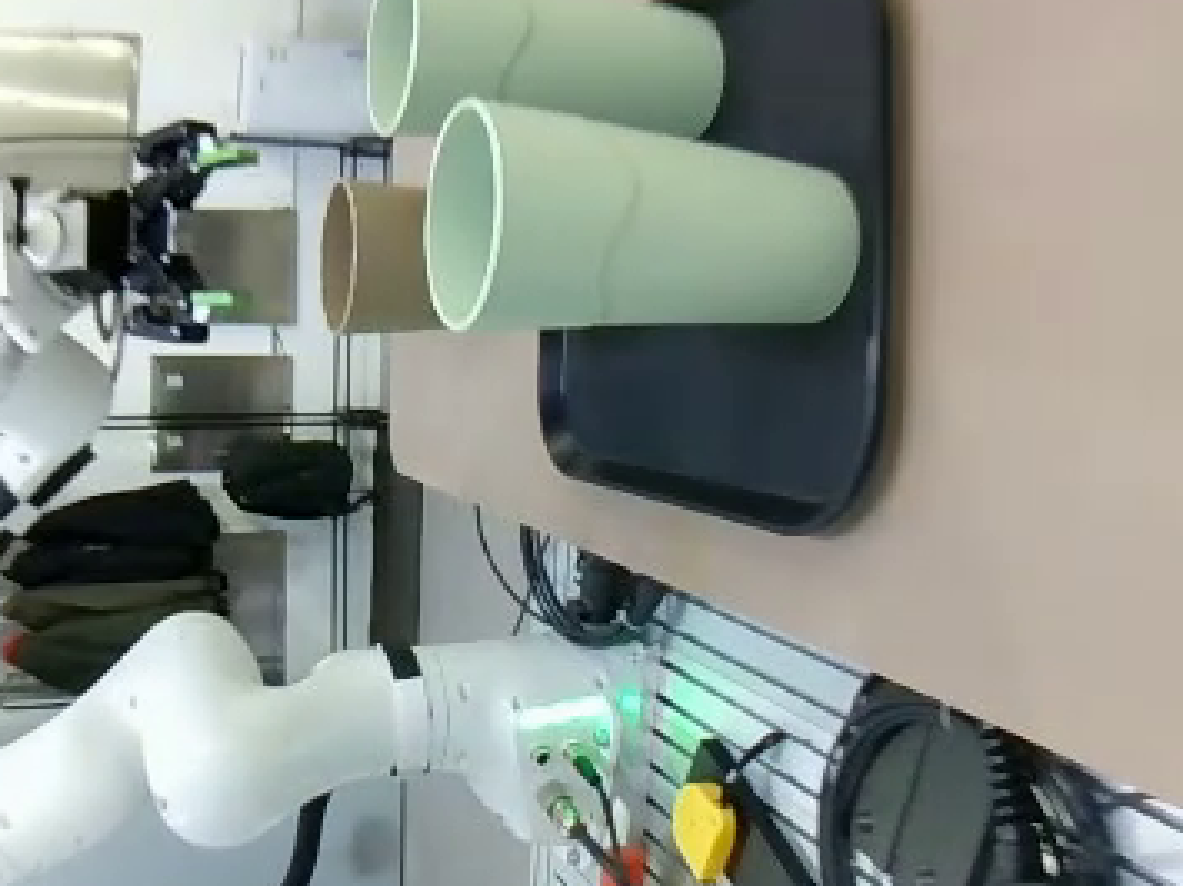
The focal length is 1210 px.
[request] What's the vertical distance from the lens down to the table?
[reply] 11.8 inches
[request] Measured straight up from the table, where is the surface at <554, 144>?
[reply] 5.5 inches
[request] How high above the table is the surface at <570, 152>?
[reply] 5.2 inches
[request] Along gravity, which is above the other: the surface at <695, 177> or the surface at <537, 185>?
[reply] The surface at <537, 185>
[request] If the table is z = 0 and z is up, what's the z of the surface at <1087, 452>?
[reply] 0.0 inches
